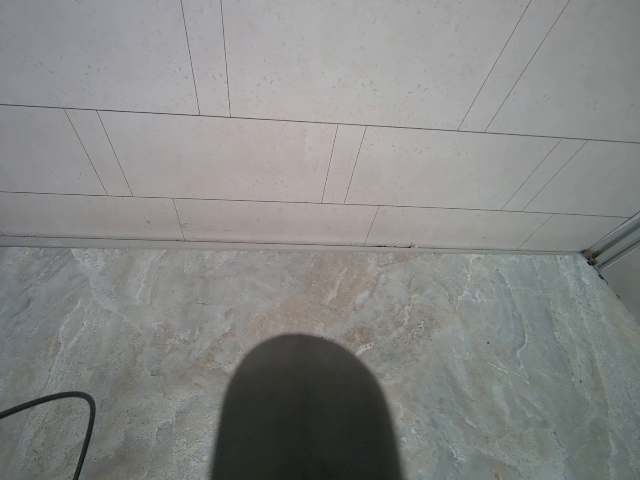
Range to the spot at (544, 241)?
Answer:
57.9 centimetres
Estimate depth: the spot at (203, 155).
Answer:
35.9 centimetres
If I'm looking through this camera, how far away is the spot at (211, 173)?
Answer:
37.9 centimetres
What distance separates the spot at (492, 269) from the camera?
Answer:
51.6 centimetres
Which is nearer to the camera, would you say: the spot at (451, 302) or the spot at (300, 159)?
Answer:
The spot at (300, 159)
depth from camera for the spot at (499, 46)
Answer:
32.5 centimetres
